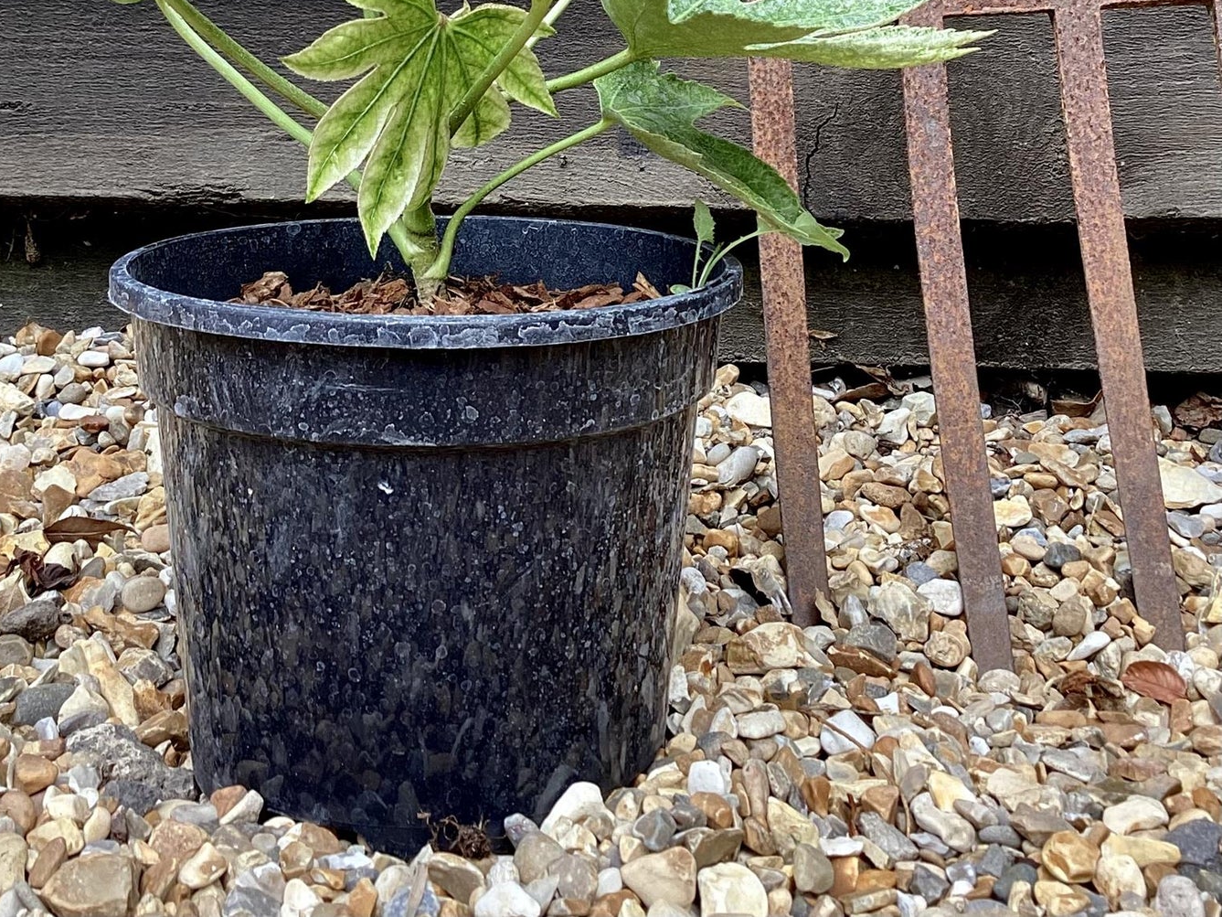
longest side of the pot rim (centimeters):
21.3
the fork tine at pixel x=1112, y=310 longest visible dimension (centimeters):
29.9
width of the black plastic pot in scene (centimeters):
21.6
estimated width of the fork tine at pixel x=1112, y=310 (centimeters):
1.9
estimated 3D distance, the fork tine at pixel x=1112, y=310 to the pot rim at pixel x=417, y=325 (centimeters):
37.9
